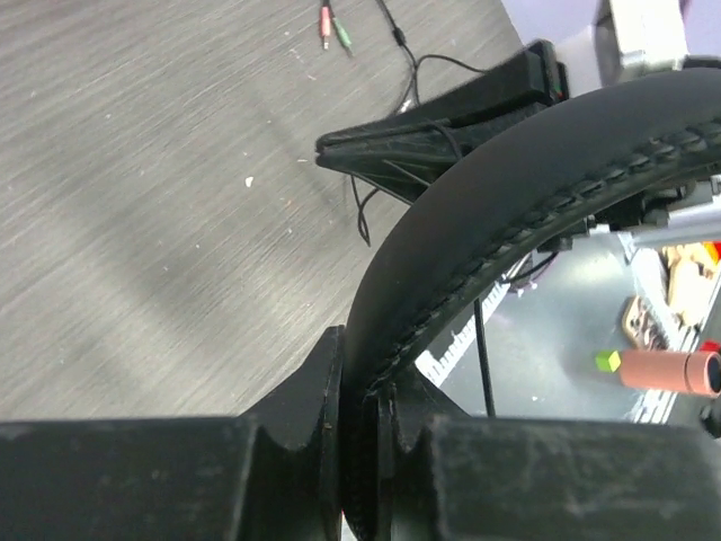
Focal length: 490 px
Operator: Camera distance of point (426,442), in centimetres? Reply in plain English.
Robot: The distance between the lens and point (426,442) is 3.4 centimetres.
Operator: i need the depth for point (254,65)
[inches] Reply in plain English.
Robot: Looking through the camera, point (254,65) is about 19.5 inches away.
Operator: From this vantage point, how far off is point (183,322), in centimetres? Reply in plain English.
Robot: The camera sees point (183,322) at a depth of 43.5 centimetres.
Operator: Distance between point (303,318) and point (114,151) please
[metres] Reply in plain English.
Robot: Between point (303,318) and point (114,151), the distance is 0.230 metres.
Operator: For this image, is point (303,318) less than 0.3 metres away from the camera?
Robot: no
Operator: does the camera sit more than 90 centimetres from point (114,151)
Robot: no
